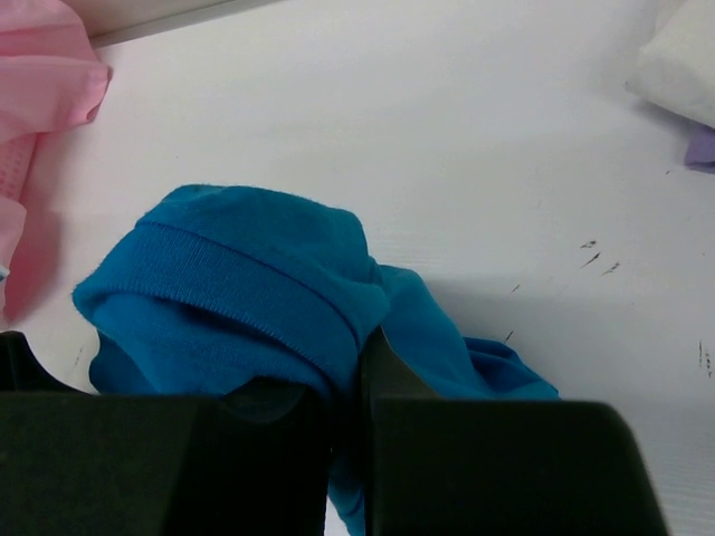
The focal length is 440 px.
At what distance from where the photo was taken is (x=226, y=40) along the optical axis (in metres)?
0.497

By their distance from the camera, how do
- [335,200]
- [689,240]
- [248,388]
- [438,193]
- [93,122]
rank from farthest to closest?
[93,122]
[335,200]
[438,193]
[689,240]
[248,388]

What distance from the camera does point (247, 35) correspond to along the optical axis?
0.488 m

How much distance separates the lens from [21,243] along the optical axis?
529mm

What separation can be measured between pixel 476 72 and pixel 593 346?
24.5cm

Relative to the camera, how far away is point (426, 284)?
1.133 feet

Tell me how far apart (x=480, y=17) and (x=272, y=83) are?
0.215 meters

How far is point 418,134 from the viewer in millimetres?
381

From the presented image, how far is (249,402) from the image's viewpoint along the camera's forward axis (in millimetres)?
75

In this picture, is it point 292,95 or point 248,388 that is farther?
point 292,95

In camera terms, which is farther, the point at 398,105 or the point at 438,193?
the point at 398,105

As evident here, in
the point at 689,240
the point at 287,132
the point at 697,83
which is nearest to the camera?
the point at 697,83

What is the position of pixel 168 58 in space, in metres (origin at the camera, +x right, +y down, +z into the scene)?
(-0.241, -0.249, 0.524)

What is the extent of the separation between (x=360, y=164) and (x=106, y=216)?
12.06 inches

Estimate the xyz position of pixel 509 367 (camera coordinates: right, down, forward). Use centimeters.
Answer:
(9.2, 6.6, 28.1)

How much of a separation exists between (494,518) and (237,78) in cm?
52.0

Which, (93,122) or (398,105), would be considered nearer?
(398,105)

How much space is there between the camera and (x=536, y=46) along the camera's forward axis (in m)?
0.364

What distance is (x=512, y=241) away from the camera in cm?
33.1

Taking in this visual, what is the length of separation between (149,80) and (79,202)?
168mm

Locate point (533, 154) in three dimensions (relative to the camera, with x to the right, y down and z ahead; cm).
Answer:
(13.0, -8.6, 34.2)

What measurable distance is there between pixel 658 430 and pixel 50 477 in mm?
328

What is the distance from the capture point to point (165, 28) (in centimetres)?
54.2
